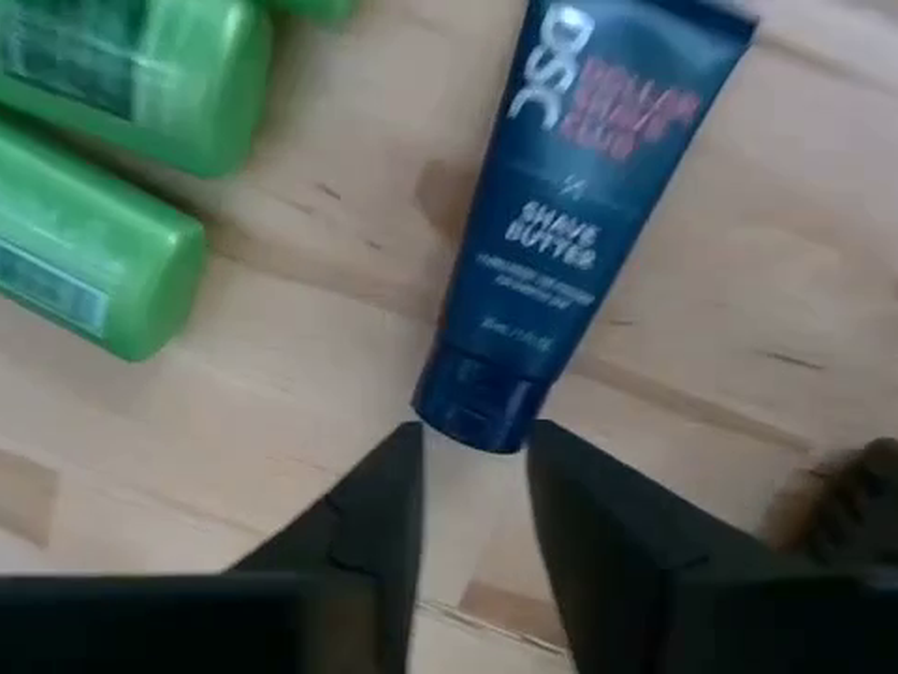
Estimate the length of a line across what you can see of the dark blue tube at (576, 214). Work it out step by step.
Real size ≈ 3.4 cm
Edge pixels: (483, 162), (631, 246)
Apparent size = √((631 − 483)² + (246 − 162)²) = 170 px
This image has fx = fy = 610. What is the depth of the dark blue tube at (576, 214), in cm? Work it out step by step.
Distance = focal length × real size ÷ apparent size = 610 × 3.4 ÷ 170 = 12.2 cm
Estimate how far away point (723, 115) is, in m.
0.128
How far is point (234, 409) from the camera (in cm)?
16.7
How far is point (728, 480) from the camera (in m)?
0.153
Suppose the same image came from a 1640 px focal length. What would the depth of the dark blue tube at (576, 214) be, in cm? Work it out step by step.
Distance = focal length × real size ÷ apparent size = 1640 × 3.4 ÷ 170 = 32.8 cm
